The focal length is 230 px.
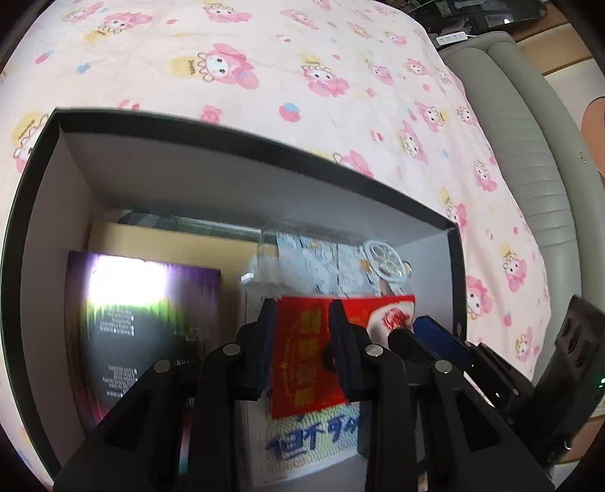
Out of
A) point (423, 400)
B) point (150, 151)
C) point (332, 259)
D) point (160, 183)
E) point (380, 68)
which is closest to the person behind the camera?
point (423, 400)

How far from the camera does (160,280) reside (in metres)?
0.115

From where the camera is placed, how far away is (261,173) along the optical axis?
115mm

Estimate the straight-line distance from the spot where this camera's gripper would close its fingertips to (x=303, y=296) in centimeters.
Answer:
2.3

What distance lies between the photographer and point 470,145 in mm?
404

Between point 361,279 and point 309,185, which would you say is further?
point 361,279

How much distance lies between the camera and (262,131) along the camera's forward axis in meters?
0.207

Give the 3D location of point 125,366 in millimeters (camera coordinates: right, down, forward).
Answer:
(-100, 69, 91)

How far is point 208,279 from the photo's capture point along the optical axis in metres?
0.130

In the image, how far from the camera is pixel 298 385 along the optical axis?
0.457ft

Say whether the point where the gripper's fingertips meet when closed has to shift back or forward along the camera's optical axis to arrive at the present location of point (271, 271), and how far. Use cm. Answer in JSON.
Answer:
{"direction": "forward", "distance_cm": 2.3}

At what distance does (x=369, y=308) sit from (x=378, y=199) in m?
0.082

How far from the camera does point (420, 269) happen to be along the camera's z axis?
21.7cm

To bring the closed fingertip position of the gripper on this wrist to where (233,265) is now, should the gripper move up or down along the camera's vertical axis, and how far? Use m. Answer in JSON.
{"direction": "up", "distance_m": 0.023}

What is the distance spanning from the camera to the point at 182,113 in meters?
0.166

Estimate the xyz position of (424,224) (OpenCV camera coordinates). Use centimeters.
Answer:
(10.7, -2.0, 18.1)

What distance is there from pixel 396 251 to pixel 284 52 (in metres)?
0.310

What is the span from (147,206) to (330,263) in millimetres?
144

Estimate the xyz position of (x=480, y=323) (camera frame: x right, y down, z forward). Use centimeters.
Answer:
(32.8, 13.9, 31.4)

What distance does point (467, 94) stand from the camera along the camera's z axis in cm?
62.1

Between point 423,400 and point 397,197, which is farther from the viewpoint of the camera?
point 397,197

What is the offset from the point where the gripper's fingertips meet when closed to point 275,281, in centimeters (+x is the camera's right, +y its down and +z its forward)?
(-1.7, -1.2, 2.2)

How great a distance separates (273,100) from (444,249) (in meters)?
0.238

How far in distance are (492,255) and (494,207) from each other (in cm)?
11.2

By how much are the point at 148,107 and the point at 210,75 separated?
7.7 cm

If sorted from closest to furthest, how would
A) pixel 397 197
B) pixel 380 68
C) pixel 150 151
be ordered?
pixel 150 151 → pixel 397 197 → pixel 380 68
